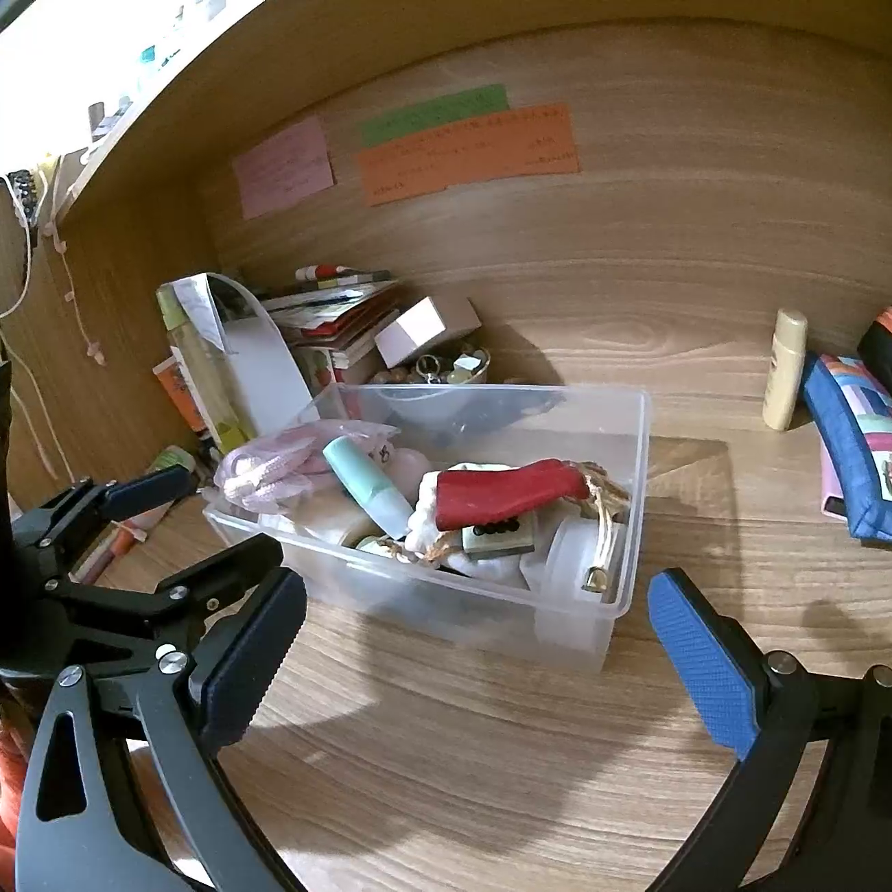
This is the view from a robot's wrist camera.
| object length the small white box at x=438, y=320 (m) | 0.10 |
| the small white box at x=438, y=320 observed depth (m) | 0.34 |
